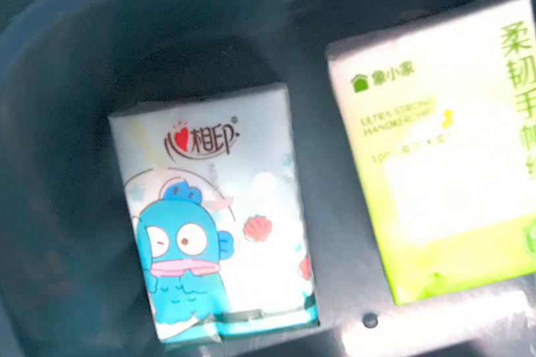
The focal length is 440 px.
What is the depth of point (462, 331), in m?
0.16
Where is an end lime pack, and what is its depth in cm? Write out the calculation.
Position in the image: (439, 85)
Edge pixels: (426, 18), (488, 283)
Size in the image = sqrt((488 - 426)^2 + (283 - 18)^2) = 272 px
True size ≈ 7.5 cm
Depth = focal length * true size / size in the image = 440 * 7.5 / 272 = 12.1 cm
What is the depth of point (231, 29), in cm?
14.7
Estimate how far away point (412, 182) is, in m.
0.13
